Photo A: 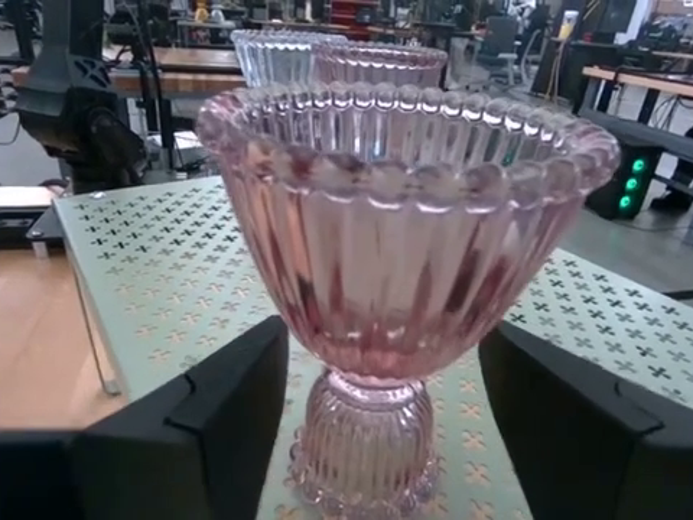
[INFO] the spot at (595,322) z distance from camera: 0.19 m.
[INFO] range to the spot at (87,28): 0.43 m.
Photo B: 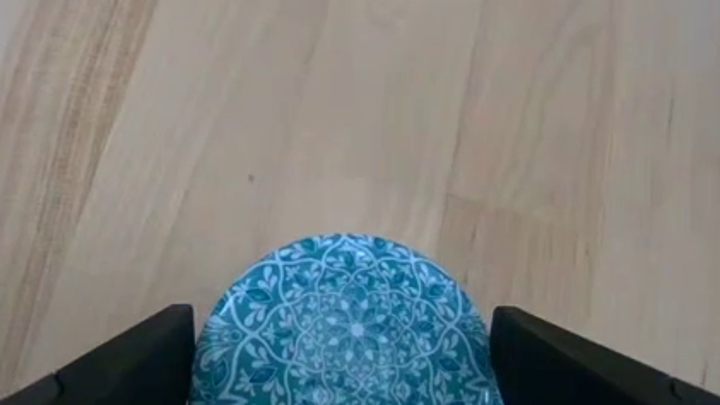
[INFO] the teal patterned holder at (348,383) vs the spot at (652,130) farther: The spot at (652,130).
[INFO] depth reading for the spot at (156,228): 0.14 m.
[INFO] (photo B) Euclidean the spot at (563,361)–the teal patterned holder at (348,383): 0.04 m.
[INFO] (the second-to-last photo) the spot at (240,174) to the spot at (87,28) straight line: 0.47 m.
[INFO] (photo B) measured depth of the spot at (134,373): 0.07 m.
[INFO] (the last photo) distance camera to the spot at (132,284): 0.13 m.
